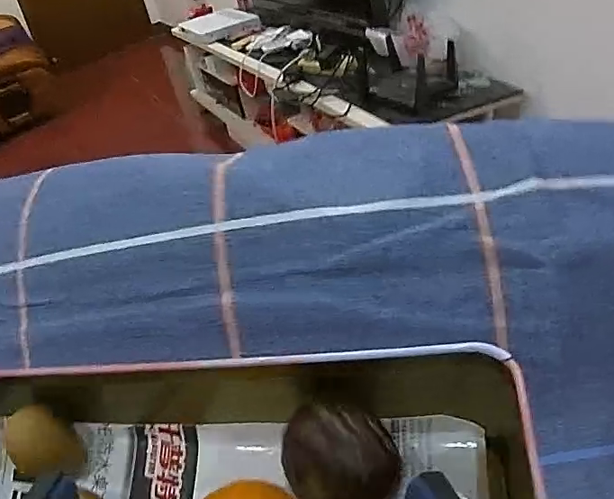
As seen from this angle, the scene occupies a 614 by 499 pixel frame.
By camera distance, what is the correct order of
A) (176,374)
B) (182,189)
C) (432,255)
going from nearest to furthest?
(176,374), (432,255), (182,189)

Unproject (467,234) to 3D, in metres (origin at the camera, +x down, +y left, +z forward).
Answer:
(-0.006, -0.052, 0.175)

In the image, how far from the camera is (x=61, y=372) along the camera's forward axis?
155mm

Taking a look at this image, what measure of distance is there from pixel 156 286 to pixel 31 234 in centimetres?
6.6

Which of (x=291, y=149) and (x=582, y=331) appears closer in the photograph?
(x=582, y=331)

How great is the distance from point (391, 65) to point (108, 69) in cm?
295.8

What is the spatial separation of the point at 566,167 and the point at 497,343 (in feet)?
0.217

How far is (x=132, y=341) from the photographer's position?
0.190 metres

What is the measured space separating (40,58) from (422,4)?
243.9 cm

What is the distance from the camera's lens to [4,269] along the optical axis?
207 mm

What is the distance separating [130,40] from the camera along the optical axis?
4005mm

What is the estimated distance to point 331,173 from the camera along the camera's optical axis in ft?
0.637

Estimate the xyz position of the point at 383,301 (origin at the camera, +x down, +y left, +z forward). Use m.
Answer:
(0.016, -0.025, 0.177)

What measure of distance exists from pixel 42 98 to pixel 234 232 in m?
3.185

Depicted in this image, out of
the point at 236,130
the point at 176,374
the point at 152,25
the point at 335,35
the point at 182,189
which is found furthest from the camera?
the point at 152,25

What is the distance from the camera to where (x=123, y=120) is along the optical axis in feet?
8.869

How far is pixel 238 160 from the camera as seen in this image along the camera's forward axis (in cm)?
20.7

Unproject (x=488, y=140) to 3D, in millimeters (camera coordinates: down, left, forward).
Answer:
(-40, -66, 191)

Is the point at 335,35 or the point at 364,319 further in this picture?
the point at 335,35

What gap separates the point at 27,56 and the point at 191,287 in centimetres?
322.1

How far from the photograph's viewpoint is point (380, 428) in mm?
142

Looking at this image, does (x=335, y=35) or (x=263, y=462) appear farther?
(x=335, y=35)

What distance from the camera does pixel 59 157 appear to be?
2492mm
